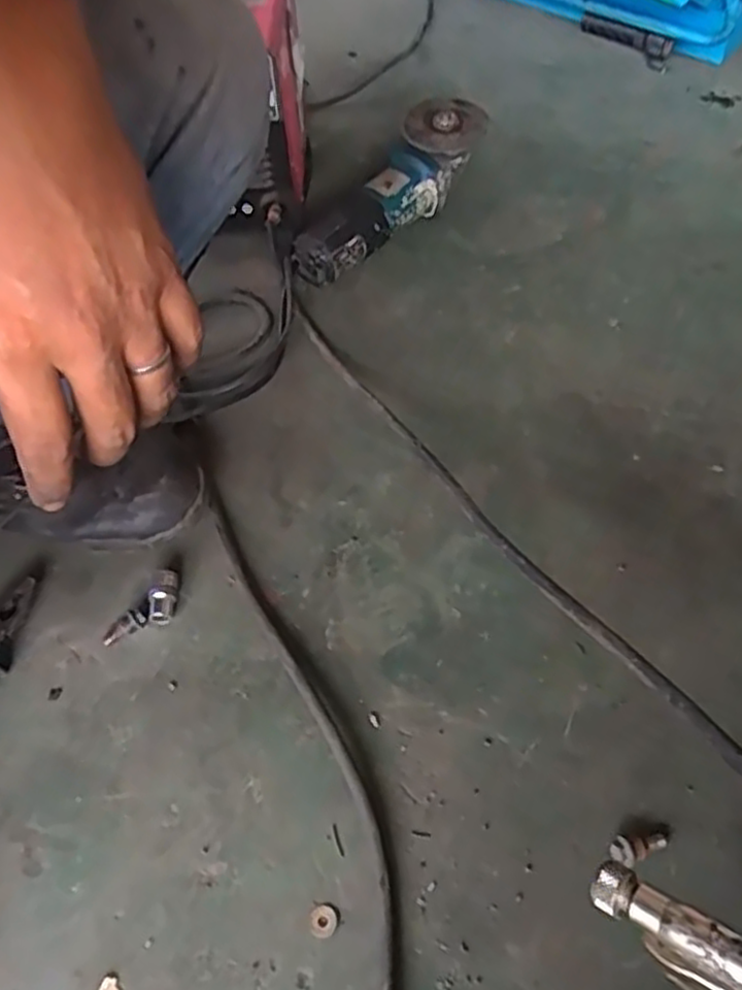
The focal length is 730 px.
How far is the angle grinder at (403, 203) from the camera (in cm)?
82.3
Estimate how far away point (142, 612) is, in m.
0.566
